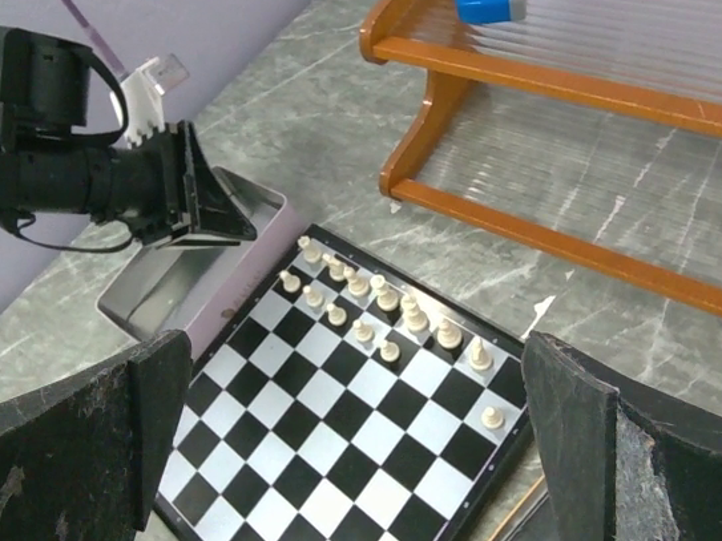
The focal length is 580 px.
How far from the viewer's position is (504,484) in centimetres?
41.6

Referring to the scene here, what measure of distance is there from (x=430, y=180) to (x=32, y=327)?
1.526 ft

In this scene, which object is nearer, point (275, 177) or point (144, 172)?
point (144, 172)

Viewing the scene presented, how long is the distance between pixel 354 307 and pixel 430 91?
0.224 m

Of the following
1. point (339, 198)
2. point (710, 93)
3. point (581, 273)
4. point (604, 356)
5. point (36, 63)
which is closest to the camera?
point (710, 93)

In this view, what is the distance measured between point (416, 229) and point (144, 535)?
0.359 m

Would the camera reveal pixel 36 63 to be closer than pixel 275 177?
Yes

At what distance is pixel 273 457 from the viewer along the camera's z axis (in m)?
0.466

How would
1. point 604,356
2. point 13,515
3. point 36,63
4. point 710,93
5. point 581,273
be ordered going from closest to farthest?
point 13,515
point 710,93
point 36,63
point 604,356
point 581,273

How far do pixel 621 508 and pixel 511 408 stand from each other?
35.3cm

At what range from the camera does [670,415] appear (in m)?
0.085

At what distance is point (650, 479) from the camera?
7.9 cm

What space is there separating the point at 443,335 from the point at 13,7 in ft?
1.715

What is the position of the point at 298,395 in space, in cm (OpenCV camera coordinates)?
(-5.2, 10.5, 48.6)

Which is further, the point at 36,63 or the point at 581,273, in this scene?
the point at 581,273

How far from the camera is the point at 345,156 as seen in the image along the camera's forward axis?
62.7cm

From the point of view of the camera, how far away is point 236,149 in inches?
27.01

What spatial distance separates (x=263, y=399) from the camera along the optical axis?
494 millimetres

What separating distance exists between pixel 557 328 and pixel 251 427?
0.265 m

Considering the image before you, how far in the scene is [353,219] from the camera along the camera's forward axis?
0.581 meters

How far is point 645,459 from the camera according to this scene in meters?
0.080

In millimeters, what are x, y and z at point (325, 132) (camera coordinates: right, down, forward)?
(-40, -156, 654)

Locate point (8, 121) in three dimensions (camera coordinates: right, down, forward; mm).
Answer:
(-233, -99, 387)
